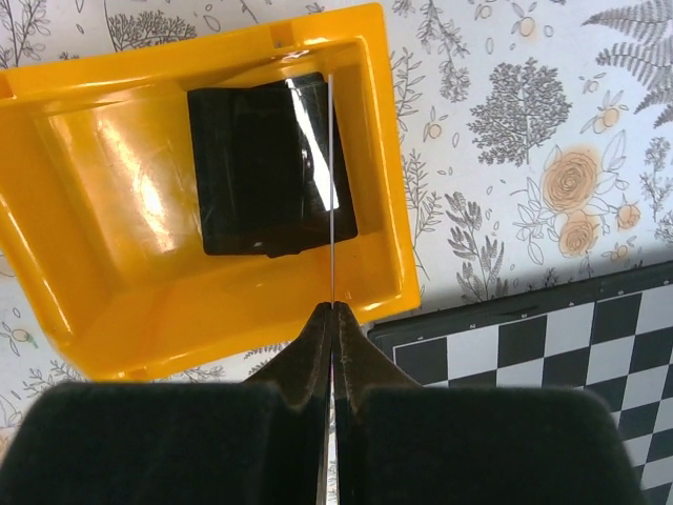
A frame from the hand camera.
the point at x=34, y=389 camera distance: 248 millimeters
distance the point at x=137, y=26 to the point at x=34, y=389: 216 millimeters
distance between the point at x=430, y=352 and the point at x=344, y=260: 95 millimeters
additional distance the point at x=430, y=352 beyond the point at x=344, y=260: 47 millimeters
the point at x=137, y=26 observed depth: 189 millimeters
